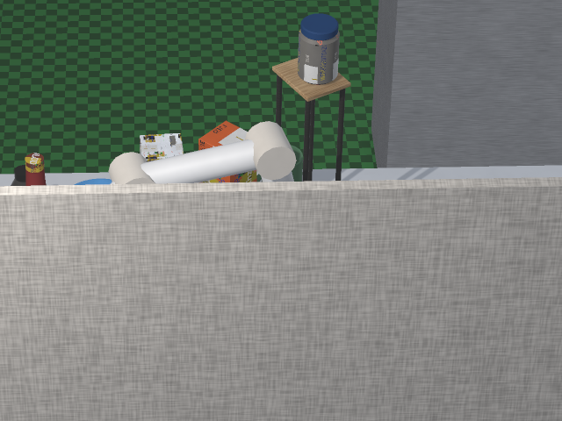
Query: how far the jar at column 318, row 49 from the surface at column 273, row 251
Use a full sentence.
Result: The actual distance between the jar at column 318, row 49 and the surface at column 273, row 251 is close to 0.52 meters.
Query: I'd like the distance from the camera to the jar at column 318, row 49. Use a full sentence.
Result: The camera sees the jar at column 318, row 49 at a depth of 3.44 meters.
Query: For this image, determine the depth of the surface at column 217, row 147. Use a full sentence.
Result: The surface at column 217, row 147 has a depth from the camera of 3.37 meters.
Query: The surface at column 243, row 123 vs the surface at column 526, row 370: is the first one farther from the camera? Return a boolean.
Result: True
Query: Need depth of the surface at column 273, row 251 from the camera. Use a full sentence.
Result: The distance from the camera to the surface at column 273, row 251 is 3.03 meters.
Query: Between the surface at column 541, row 218 and the surface at column 243, row 123, how far is it? Use a full sentence.
Result: A string stretched from the surface at column 243, row 123 to the surface at column 541, row 218 would measure 2.16 meters.
